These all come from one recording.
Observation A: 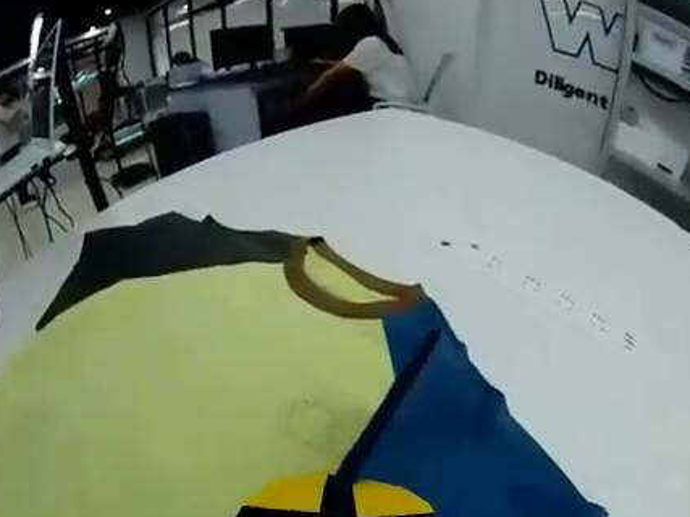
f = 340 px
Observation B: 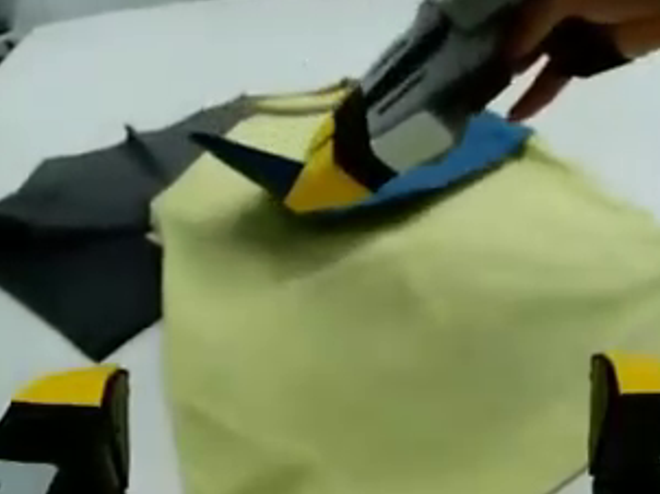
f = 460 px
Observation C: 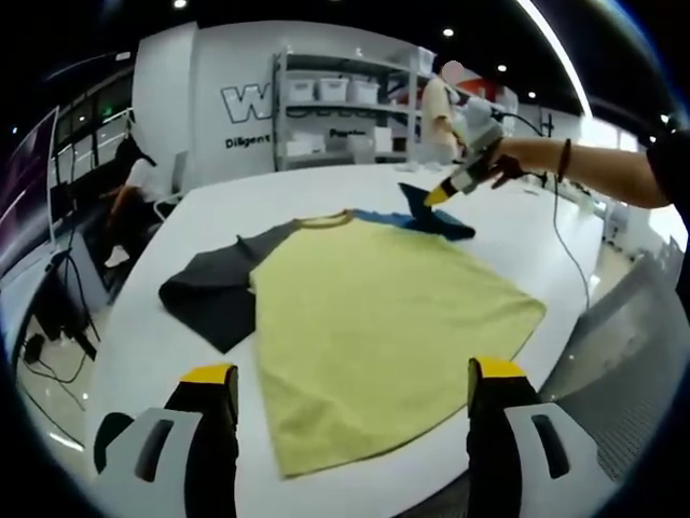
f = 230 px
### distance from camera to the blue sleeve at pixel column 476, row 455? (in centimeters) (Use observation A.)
I'd say 17.2 centimetres.

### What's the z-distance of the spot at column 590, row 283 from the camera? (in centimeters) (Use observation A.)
It's about 32.2 centimetres away.

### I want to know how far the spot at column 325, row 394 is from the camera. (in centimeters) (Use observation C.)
Estimated at 16.6 centimetres.

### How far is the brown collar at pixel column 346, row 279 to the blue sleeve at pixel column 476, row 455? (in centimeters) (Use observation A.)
18.6 centimetres or so.

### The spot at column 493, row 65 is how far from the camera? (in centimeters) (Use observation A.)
Its depth is about 200.2 centimetres.

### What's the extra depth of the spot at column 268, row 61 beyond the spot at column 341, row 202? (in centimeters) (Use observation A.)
The spot at column 268, row 61 sits 208.3 centimetres further back.

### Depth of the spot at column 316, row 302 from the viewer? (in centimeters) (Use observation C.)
It's about 26.6 centimetres away.

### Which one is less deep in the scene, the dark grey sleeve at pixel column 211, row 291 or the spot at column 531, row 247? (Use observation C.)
The dark grey sleeve at pixel column 211, row 291.

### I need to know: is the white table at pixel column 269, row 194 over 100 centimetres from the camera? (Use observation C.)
No

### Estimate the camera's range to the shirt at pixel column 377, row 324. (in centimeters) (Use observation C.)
23.8 centimetres.

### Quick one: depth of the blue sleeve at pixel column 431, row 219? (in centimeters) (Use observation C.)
Somewhere near 43.0 centimetres.

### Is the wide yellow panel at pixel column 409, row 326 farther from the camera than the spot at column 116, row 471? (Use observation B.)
Yes

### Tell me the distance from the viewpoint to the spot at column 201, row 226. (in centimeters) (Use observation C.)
It's about 47.7 centimetres away.

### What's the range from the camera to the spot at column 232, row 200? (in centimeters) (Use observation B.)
It's 32.4 centimetres away.

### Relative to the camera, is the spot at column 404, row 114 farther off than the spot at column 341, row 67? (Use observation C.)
Yes

